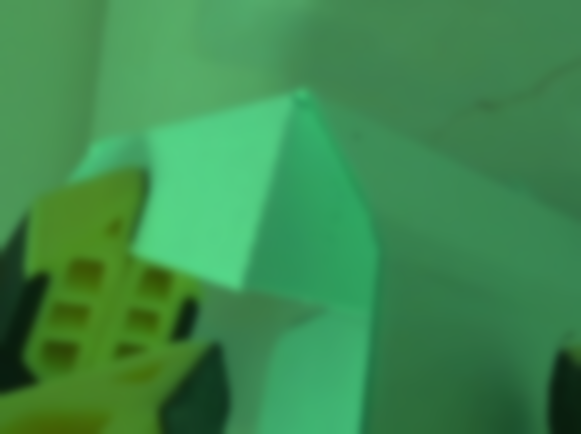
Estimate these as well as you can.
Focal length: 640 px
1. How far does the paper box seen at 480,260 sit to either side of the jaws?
right 0.6 inches
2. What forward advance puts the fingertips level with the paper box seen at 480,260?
0.8 inches
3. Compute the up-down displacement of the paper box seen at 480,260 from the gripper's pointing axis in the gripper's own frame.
up 0.2 inches
